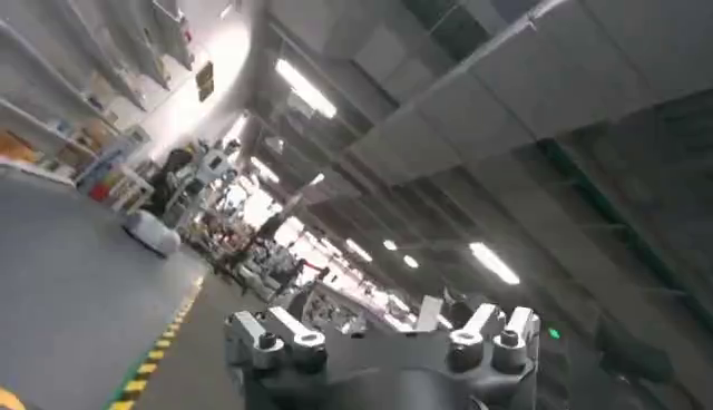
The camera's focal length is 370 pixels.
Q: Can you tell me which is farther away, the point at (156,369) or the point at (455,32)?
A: The point at (455,32).
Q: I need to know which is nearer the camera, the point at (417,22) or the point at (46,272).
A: The point at (46,272).
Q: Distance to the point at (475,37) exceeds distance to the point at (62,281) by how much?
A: 2.01 metres.
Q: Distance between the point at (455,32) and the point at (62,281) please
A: 4.02 metres.
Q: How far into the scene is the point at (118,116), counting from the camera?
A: 3.95 metres.
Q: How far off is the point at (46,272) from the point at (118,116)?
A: 2.74 metres.
